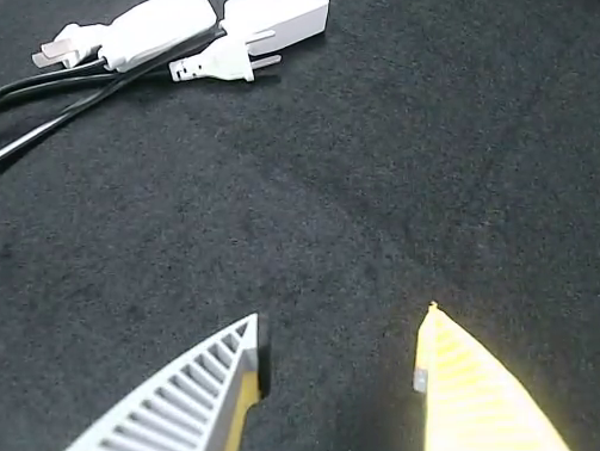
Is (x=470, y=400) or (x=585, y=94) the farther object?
(x=585, y=94)

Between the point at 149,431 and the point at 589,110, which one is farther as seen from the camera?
the point at 589,110

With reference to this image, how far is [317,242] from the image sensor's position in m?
0.21

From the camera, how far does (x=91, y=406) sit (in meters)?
0.17

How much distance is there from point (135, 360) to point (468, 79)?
0.662ft

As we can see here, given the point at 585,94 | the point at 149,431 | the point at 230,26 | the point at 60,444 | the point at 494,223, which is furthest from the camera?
the point at 585,94

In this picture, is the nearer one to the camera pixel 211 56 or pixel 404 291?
pixel 404 291

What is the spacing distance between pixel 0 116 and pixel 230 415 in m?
0.18

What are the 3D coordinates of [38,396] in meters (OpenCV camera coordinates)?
(-0.081, 0.053, 0.167)

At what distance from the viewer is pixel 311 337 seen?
7.39 inches

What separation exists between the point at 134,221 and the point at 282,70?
0.341ft

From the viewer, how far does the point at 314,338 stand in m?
0.19

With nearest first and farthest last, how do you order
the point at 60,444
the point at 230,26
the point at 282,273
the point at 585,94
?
the point at 60,444 < the point at 282,273 < the point at 230,26 < the point at 585,94

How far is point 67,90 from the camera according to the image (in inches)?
9.09

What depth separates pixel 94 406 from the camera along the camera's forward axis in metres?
0.17

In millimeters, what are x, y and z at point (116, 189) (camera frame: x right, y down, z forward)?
(-72, -14, 211)

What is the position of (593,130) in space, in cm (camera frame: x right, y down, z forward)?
(13.9, -4.5, 26.1)

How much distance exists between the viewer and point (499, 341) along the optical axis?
0.640 feet

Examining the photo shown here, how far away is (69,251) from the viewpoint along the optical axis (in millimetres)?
195

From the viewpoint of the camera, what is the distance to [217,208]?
212mm

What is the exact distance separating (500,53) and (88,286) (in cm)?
22.9

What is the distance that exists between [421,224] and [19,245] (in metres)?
0.15

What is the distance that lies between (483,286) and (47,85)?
195 mm
